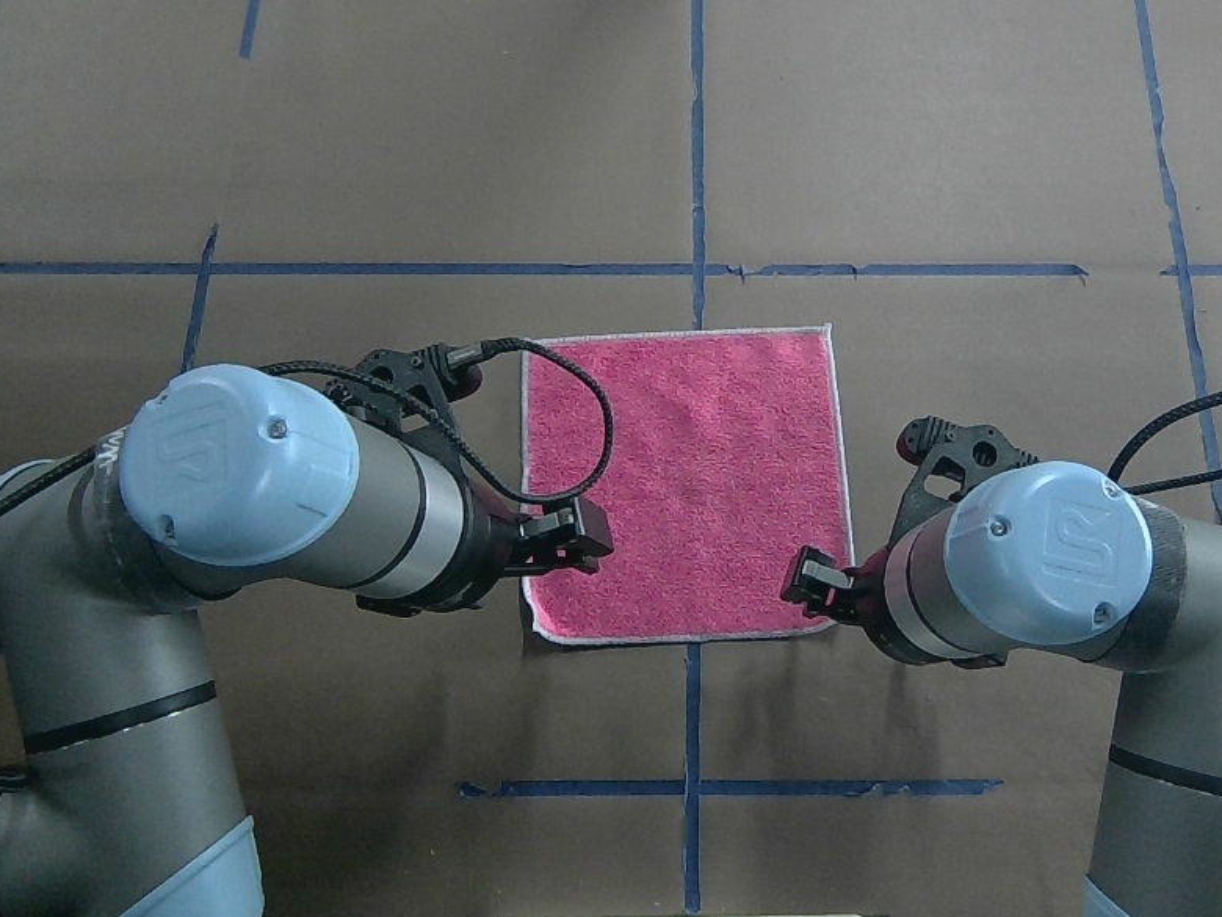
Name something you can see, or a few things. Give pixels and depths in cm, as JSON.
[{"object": "pink towel white trim", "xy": [726, 461], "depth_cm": 83.7}]
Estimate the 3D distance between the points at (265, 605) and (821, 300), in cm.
48.2
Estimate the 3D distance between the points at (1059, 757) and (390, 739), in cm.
46.8
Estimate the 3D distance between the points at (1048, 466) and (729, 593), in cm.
37.5
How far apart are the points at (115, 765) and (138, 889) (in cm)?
4.9
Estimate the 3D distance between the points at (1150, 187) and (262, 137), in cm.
75.9
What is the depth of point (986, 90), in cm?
96.9
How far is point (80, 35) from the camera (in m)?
0.974
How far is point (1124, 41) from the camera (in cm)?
98.3
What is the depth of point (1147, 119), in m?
0.948
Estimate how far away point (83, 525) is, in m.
0.438
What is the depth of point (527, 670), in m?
0.786
